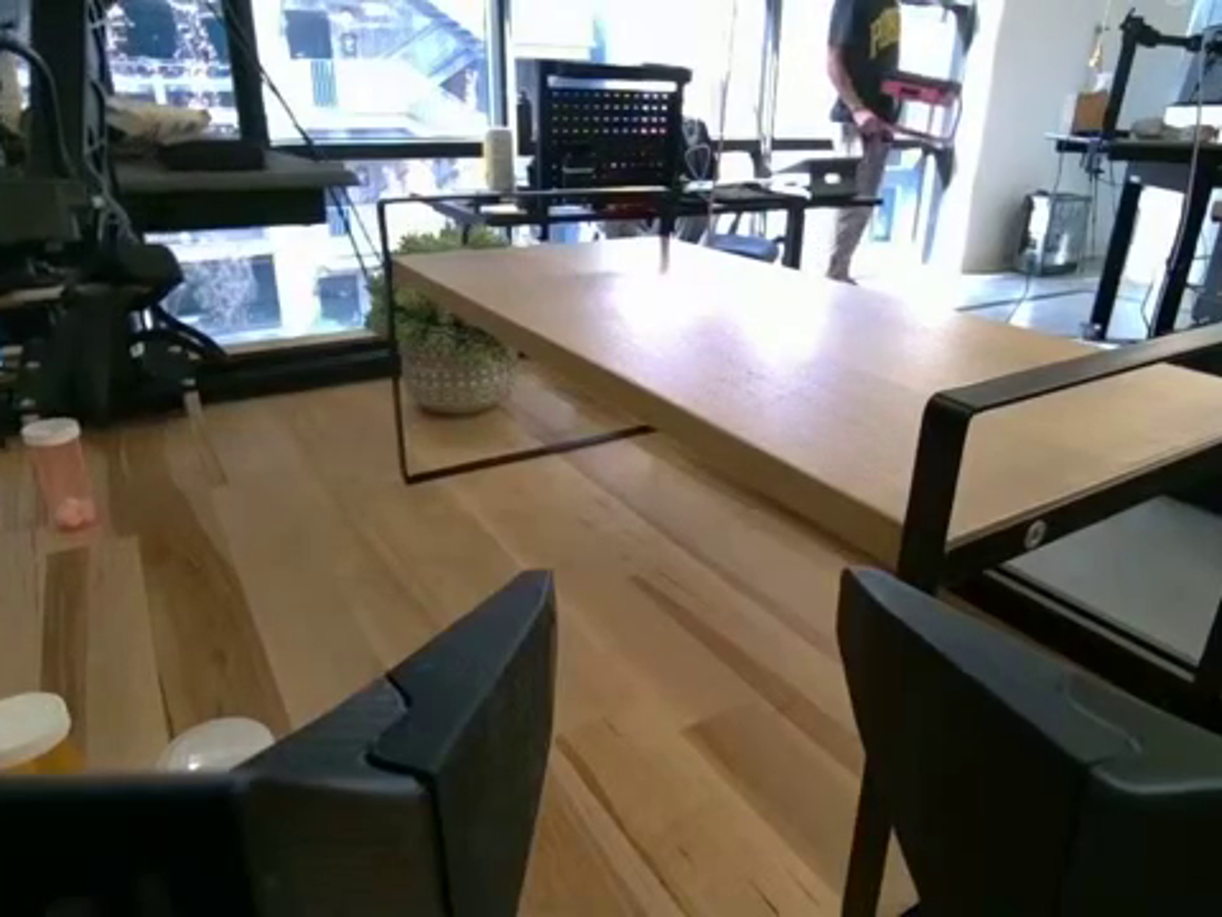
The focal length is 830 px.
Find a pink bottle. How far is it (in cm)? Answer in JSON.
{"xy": [47, 434], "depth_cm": 45.5}
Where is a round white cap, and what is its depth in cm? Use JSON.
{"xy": [227, 739], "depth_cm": 24.6}
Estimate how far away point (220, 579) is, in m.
0.431
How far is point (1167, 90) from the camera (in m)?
3.143
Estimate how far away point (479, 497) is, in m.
0.527
